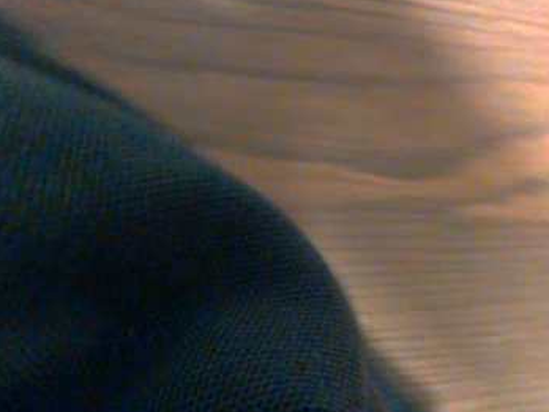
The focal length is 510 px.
| remaining end effector advance to the black garment at 90,343 | 0.6 cm |
| lateral correction for the black garment at 90,343 | Left 4.3 cm |
| tool-frame up/down offset to the black garment at 90,343 | Up 0.8 cm |
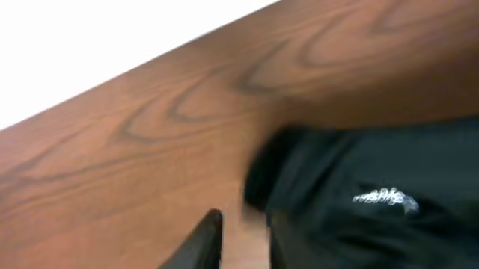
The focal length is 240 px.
| remaining end effector advance to the black garment at 373,187 | 16.2 cm |
| lateral correction for the black garment at 373,187 | Right 15.9 cm |
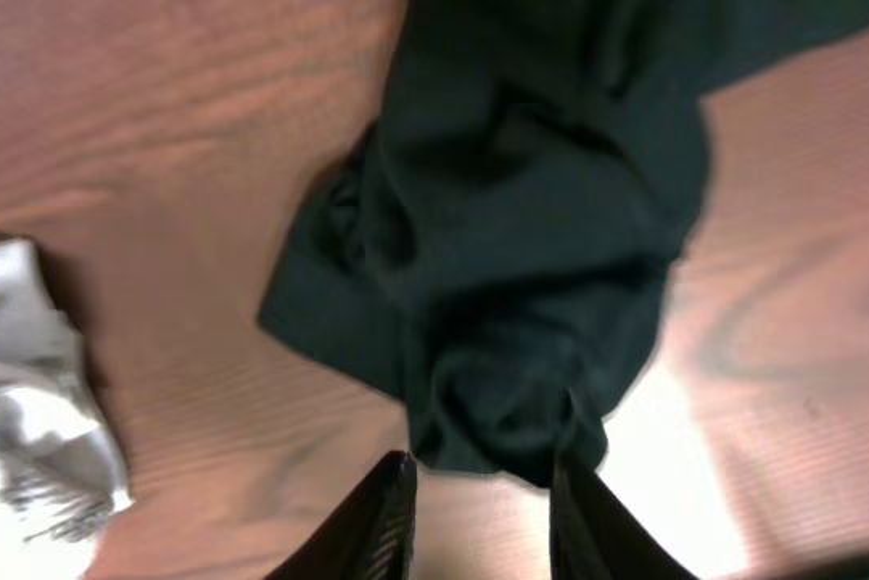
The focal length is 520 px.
| remaining end effector advance to the black garment at 485,247 | 17.5 cm |
| lateral correction for the black garment at 485,247 | Right 0.7 cm |
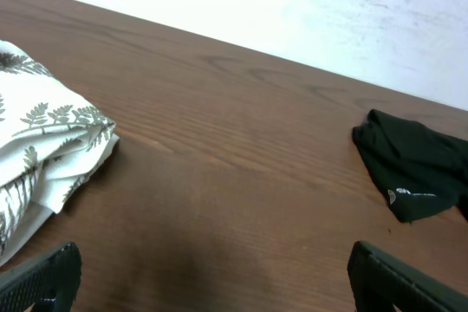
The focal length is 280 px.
| remaining end effector advance to the black garment at 425,164 | 23.8 cm |
| lateral correction for the black garment at 425,164 | Right 26.8 cm |
